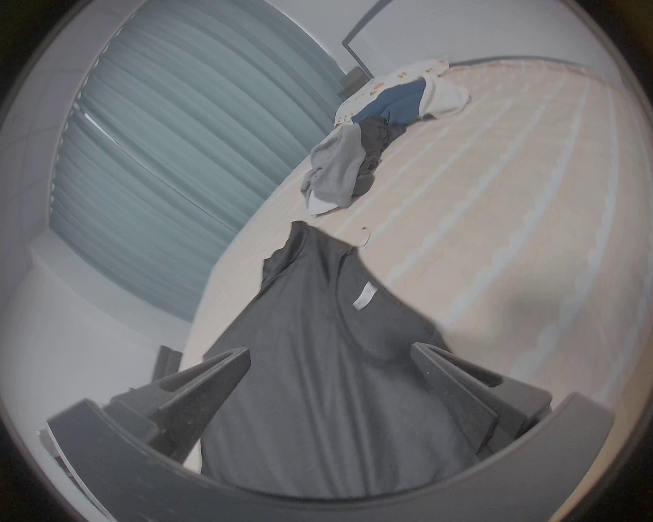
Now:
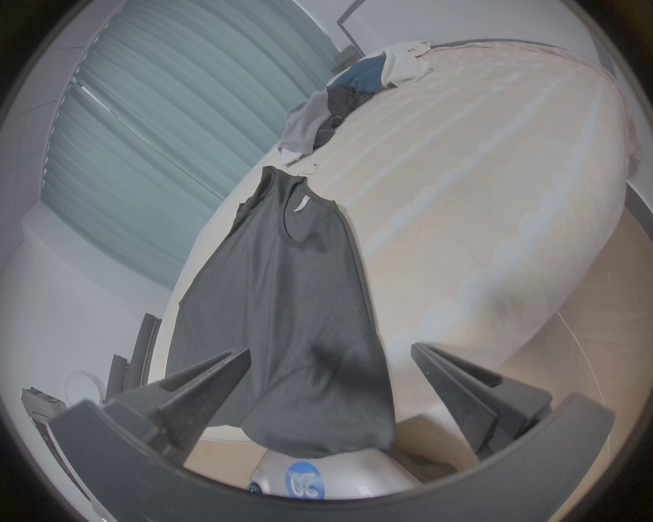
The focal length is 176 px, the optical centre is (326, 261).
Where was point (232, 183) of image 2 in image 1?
[244, 214]
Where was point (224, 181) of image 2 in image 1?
[235, 213]
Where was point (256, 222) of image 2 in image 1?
[296, 300]
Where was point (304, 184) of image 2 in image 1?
[355, 257]
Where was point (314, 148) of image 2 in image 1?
[353, 198]
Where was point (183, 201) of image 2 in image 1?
[194, 233]
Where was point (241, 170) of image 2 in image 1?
[252, 200]
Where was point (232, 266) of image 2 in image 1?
[272, 353]
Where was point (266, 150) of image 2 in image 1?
[277, 180]
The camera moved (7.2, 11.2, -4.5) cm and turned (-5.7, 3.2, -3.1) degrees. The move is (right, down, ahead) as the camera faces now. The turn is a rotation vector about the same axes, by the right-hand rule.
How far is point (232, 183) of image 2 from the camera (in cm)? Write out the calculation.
Same point in image 1: (244, 214)
Lens distortion: too large to triangulate
Depth ≈ 144.1 cm
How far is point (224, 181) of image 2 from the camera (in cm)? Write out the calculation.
Same point in image 1: (235, 213)
Lens distortion: too large to triangulate
Depth ≈ 140.8 cm
